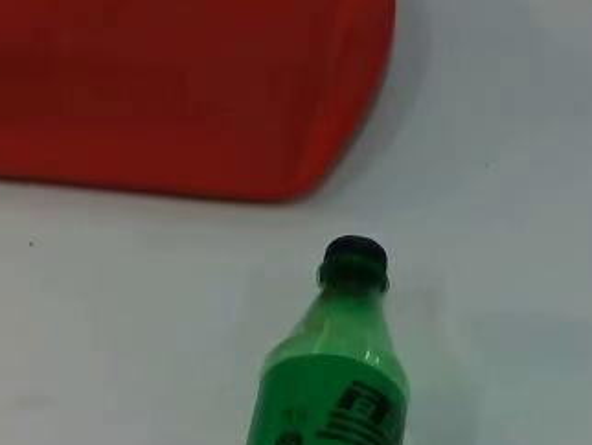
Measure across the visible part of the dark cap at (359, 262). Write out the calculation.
True span ≈ 2.7 cm
Edge pixels: (324, 258), (386, 265)
Span in the image = √((386 − 324)² + (265 − 258)²) = 62 px
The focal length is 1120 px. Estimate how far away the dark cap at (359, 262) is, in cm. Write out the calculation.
Distance = focal length × true span ÷ span in the image = 1120 × 2.7 ÷ 62 = 48.8 cm
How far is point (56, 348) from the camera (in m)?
0.510
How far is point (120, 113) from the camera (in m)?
0.615
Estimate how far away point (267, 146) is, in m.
0.595
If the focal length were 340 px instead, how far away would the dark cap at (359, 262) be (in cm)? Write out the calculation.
Distance = focal length × true span ÷ span in the image = 340 × 2.7 ÷ 62 = 14.8 cm
